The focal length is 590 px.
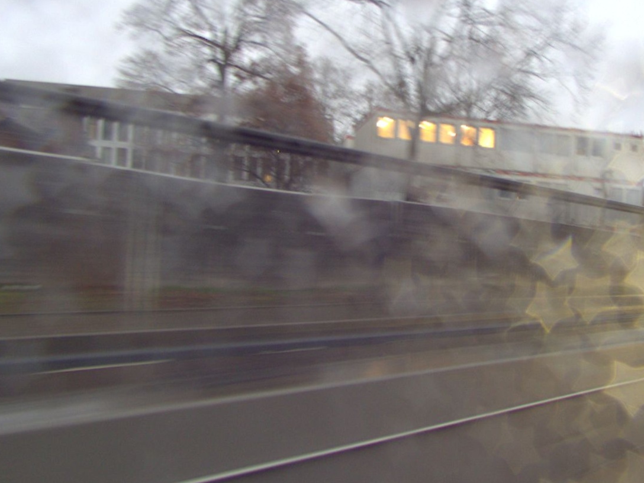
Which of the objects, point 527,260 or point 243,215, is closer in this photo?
point 243,215

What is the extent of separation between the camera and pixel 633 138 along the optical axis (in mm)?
34779

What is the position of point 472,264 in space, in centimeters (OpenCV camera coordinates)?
(422, 63, 1622)

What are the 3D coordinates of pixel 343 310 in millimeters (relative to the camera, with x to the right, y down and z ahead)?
(407, 1196, 10624)

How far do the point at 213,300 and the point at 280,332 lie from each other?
2.17 meters

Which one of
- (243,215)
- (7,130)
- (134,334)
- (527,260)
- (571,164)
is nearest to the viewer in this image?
(134,334)

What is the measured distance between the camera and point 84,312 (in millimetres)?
8680

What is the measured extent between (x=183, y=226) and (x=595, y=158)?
30.2 metres

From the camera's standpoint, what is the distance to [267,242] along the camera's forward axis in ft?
40.6

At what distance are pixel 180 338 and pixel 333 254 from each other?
20.4ft

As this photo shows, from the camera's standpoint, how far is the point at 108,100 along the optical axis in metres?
2.05

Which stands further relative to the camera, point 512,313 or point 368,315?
point 512,313

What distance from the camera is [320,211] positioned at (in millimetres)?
13143

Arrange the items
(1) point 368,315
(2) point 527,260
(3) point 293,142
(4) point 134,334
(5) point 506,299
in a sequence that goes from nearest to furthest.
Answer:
(4) point 134,334 < (1) point 368,315 < (5) point 506,299 < (2) point 527,260 < (3) point 293,142

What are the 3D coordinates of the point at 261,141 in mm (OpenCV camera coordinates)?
(-3526, -5761, 35497)

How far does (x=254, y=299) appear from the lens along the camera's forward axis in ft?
36.5

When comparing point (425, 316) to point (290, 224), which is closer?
point (425, 316)

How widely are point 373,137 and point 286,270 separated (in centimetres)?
2140

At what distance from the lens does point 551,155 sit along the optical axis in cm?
3389

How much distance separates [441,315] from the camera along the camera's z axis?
10.7 meters

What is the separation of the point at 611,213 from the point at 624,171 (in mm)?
2656

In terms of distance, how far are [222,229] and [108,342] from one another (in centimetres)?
485

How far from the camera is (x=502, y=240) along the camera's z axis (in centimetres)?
1710
